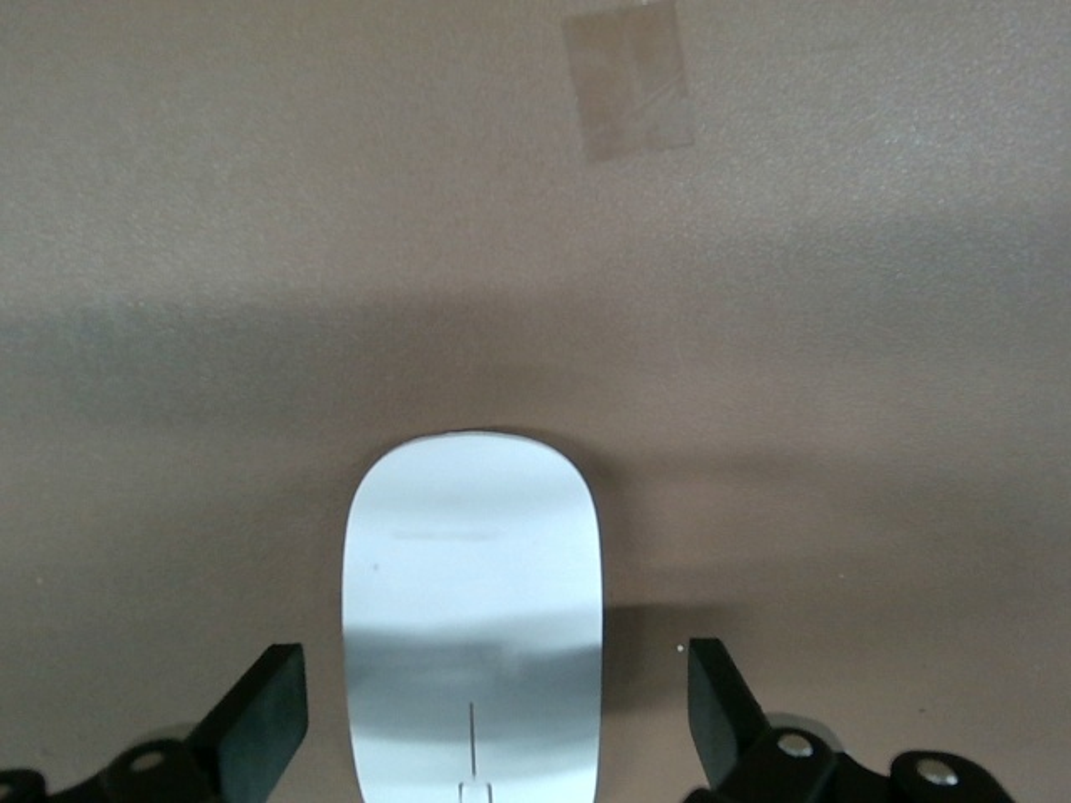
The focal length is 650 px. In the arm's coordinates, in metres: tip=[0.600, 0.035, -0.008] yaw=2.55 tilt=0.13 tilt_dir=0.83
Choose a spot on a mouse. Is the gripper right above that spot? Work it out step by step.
Mouse: pixel (474, 628)
Where the gripper would land: (500, 653)
Gap right in the picture ≈ -0.004 m
Gap up in the picture ≈ 0.018 m
Picture right, in the arm's axes = (cos(yaw), sin(yaw)) = (cos(2.55), sin(2.55)) = (-0.830, 0.558)
Picture up, in the arm's axes = (-sin(yaw), cos(yaw)) = (-0.558, -0.830)
Move = gap right × picture right + gap up × picture up = -0.004 × (-0.830, 0.558) + 0.018 × (-0.558, -0.830) = (-0.007, -0.017) m
Target = tip + move = (0.600, 0.035) + (-0.007, -0.017) = (0.593, 0.018) m
Distance to move = √((-0.007)² + (-0.017)²) = 0.018 m
Lined up (within 0.02 m)? 0.018 < 0.02, so yes
